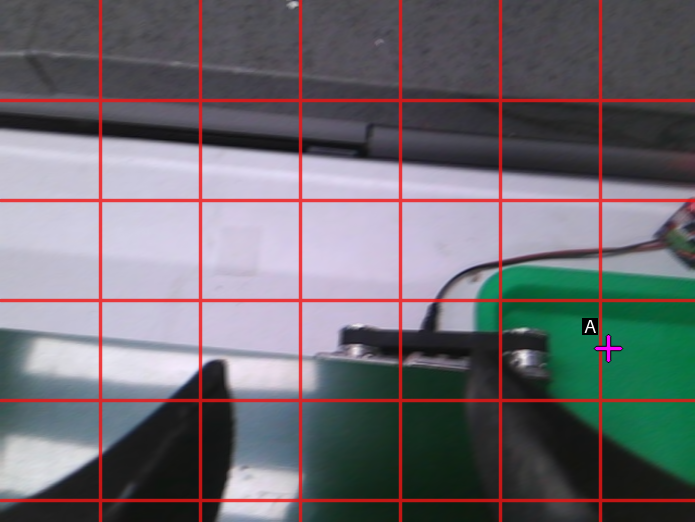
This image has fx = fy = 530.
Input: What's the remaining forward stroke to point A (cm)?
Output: 21.9cm ahead.
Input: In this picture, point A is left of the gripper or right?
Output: Right, no doubt.
